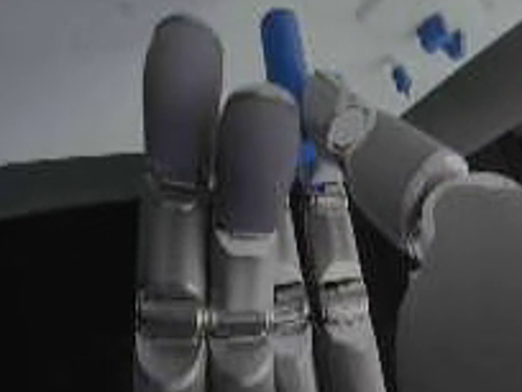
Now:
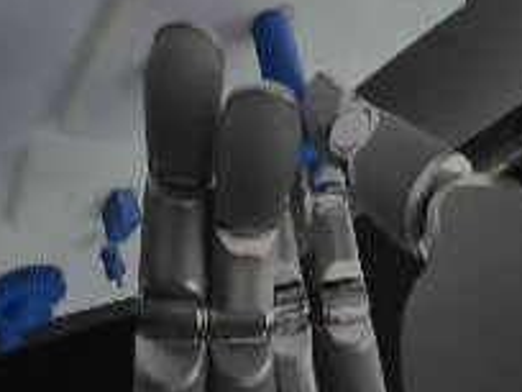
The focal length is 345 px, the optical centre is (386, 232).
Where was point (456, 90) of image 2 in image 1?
out of view
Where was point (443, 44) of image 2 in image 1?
out of view
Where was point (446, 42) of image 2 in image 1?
out of view
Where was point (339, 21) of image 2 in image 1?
out of view
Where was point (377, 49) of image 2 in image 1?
out of view
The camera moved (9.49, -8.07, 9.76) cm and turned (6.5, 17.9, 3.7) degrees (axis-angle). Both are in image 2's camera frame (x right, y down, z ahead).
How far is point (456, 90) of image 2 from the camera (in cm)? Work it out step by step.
In image 1: out of view, so can't triangulate
Depth: about 35.0 cm
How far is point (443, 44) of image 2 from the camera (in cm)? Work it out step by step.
In image 1: out of view, so can't triangulate
Depth: about 24.3 cm
